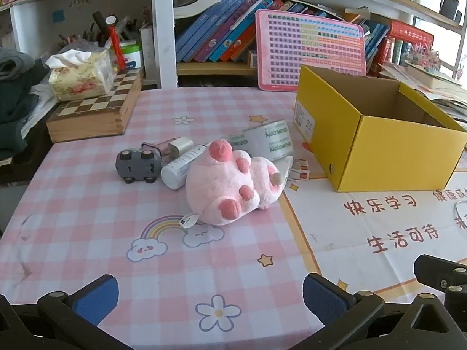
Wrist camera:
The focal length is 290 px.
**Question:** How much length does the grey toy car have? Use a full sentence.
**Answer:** Measured along its longest side, the grey toy car is about 2.4 in.

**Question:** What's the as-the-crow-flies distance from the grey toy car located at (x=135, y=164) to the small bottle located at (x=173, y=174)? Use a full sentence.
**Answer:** Going straight from the grey toy car located at (x=135, y=164) to the small bottle located at (x=173, y=174) covers 2.2 in.

